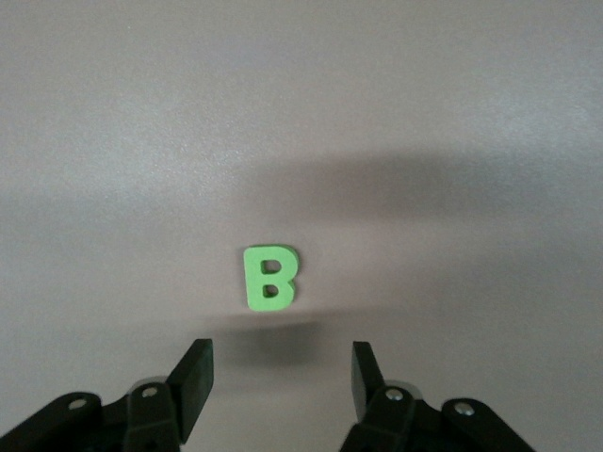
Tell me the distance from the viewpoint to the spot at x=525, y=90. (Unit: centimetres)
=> 16.3
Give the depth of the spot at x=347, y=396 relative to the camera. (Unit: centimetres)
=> 18.8
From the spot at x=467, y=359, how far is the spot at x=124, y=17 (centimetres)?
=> 23.0
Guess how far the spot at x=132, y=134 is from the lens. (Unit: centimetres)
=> 16.9
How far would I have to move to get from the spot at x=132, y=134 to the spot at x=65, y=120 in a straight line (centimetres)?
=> 3.2
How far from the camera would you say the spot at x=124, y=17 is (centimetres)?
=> 16.1
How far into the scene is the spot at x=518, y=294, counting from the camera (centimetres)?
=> 17.8
